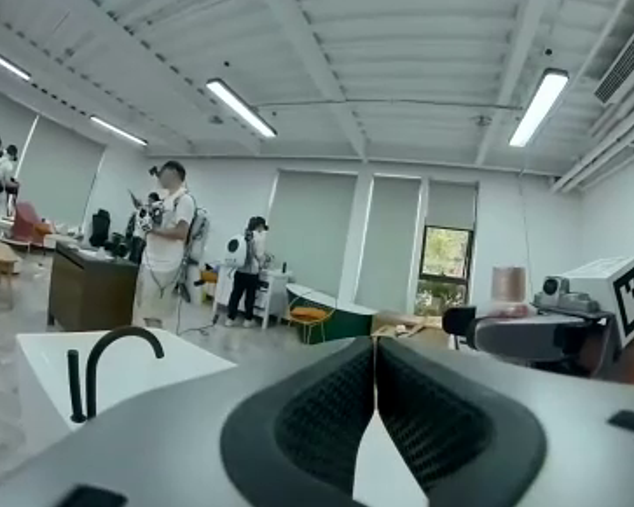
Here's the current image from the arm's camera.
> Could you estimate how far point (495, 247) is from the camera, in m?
Approx. 3.304 metres.
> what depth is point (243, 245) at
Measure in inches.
Approx. 141.0 inches.
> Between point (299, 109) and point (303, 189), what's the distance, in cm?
Approx. 154.5 centimetres.
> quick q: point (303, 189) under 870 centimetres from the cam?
Yep.
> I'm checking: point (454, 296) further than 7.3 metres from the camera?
Nope.
